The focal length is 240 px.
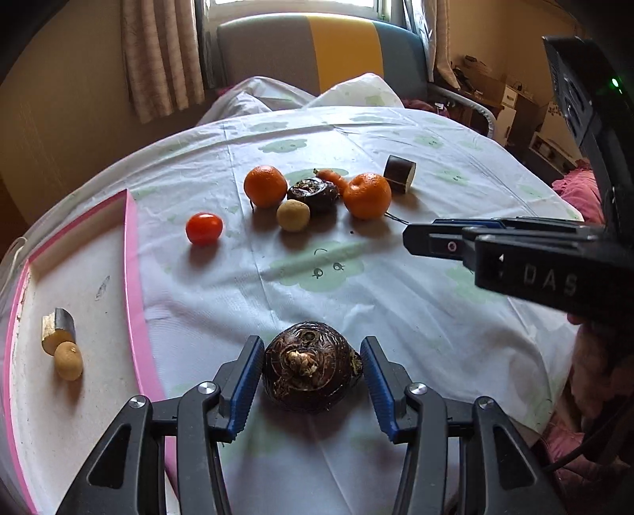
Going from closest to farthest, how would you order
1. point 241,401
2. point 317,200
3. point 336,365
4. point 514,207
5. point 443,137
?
point 241,401
point 336,365
point 317,200
point 514,207
point 443,137

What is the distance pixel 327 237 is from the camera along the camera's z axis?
0.185 metres

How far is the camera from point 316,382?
3.82 inches

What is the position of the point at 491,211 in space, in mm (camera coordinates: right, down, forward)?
(205, -75, 216)

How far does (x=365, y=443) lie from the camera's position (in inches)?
3.83

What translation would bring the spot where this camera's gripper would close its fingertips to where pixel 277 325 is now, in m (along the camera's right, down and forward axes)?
(-0.020, -0.006, 0.010)

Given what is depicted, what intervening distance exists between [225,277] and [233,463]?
119 mm

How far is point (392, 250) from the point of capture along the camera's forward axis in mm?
176

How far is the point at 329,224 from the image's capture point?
195mm

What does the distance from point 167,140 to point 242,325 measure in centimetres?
37.2

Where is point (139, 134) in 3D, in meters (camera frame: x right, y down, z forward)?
(-0.795, -0.659, 0.768)

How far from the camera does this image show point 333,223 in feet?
0.641

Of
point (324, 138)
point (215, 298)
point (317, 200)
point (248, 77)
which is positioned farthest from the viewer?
point (248, 77)

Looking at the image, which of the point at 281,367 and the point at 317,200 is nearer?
the point at 281,367

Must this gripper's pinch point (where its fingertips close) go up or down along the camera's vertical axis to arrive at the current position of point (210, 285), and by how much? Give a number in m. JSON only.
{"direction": "up", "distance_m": 0.028}

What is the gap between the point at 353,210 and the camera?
0.188 meters

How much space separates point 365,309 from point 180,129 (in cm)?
112.8

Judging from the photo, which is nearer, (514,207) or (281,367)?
(281,367)

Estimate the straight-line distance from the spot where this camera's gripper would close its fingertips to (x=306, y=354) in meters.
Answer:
0.030

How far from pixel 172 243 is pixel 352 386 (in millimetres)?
181

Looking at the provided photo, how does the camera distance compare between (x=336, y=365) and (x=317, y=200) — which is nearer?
(x=336, y=365)

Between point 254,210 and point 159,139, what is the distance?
1.046m

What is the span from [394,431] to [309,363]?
0.152ft

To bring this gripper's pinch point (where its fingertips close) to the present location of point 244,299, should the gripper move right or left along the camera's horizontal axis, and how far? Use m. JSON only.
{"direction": "left", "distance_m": 0.043}

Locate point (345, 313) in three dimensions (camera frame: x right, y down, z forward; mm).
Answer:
(20, 22, 144)

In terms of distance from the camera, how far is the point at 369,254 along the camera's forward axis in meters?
0.173

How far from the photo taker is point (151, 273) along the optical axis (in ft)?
0.546
